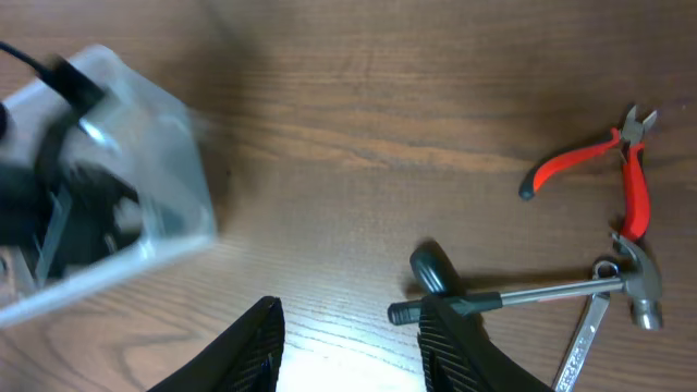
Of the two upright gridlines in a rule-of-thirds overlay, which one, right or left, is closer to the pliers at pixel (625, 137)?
Right.

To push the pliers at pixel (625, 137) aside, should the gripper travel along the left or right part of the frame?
Right.

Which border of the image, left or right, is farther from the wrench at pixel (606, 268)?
Left.

